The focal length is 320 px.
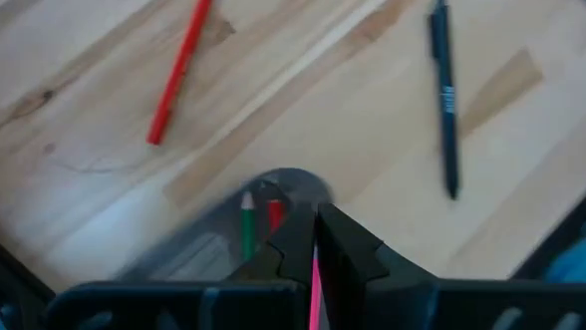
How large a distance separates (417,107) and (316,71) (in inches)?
3.05

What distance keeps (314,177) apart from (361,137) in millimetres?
43

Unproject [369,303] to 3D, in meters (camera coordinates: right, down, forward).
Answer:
(0.014, 0.025, 0.058)

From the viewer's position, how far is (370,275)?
2.40 inches

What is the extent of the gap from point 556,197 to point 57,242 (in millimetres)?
358

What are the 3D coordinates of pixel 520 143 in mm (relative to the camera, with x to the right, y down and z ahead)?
(178, -17, 252)

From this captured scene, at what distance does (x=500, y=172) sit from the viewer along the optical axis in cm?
24.9

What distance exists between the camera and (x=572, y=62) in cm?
26.1

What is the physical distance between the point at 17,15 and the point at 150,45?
6.7 centimetres

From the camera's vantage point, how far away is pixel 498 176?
24.9 centimetres

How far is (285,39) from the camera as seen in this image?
20.2cm

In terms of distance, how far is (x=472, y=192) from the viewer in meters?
0.243

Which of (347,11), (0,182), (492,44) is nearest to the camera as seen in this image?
(0,182)

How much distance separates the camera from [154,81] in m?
0.185

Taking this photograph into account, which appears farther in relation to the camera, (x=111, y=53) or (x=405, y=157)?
(x=405, y=157)

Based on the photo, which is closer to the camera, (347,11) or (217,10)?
(217,10)

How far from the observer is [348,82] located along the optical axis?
0.703 ft

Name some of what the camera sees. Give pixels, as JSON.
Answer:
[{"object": "thin pink stick", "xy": [315, 297]}]
